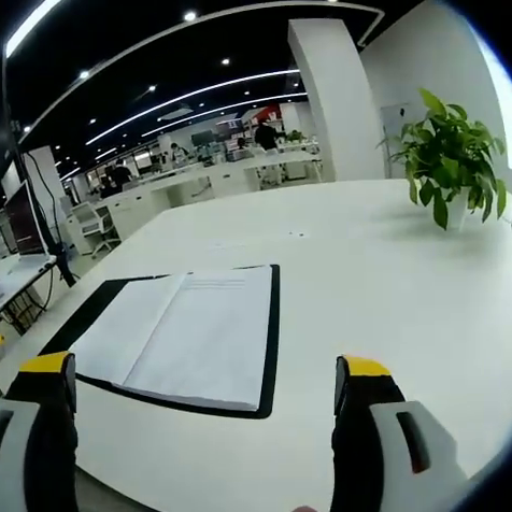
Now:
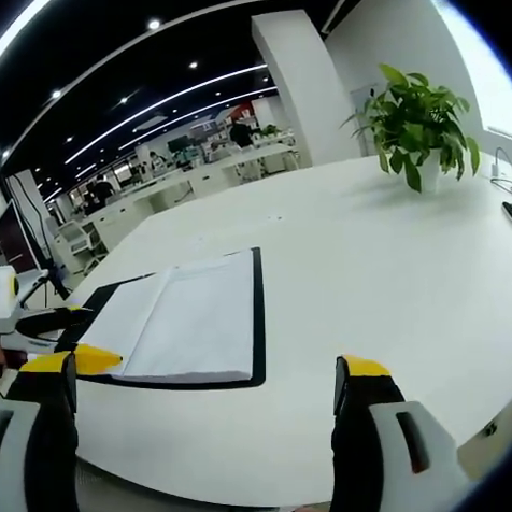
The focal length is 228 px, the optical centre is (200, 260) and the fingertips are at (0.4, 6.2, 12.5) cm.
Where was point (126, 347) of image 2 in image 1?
[129, 356]
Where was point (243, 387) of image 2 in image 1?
[249, 418]
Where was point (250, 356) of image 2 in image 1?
[258, 385]
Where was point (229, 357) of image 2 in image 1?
[238, 383]
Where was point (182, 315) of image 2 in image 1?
[192, 330]
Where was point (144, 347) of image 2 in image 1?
[149, 359]
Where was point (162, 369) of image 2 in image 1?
[167, 387]
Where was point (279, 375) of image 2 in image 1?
[286, 409]
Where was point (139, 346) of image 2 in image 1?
[143, 357]
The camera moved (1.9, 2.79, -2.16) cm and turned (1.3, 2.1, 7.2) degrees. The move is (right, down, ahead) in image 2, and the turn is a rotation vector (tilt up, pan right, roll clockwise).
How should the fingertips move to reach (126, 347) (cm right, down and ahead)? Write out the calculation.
Match in image 1: (129, 356)
Lens distortion: large, but it has little effect on this depth
With the camera's turn undone = (129, 356) rotated by (-1.3, -2.1, -7.2) degrees = (132, 372)
Shift in y = 372 - 347 = 25 px
Pixels from centre = 372 - 260 = 112 px
Depth = (focal length * move down - pixels from centre * move ahead) / shift = (228 * 2.79 - 112 * (-2.16)) / 25 = (636.12 - (-241.92)) / 25 = 878.04 / 25 = 35.1 cm
Right of the camera ~ -12.6 cm
Down from the camera ~ 14.8 cm
Offset = (right, down, depth) - fingertips = (-12.6, 14.8, 35.1) - (0.4, 6.2, 12.5) = (-13.0, 8.6, 22.6) cm
Between the fingers? no
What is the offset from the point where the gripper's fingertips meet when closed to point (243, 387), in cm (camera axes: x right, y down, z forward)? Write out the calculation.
Match in image 1: (249, 418)
Lens distortion: too large to triangulate
Estimated depth ~ 22.5 cm
Right of the camera ~ 4.9 cm
Down from the camera ~ 14.3 cm
Offset = (right, down, depth) - fingertips = (4.9, 14.3, 22.5) - (0.4, 6.2, 12.5) = (4.5, 8.1, 10.0) cm
Between the fingers? no
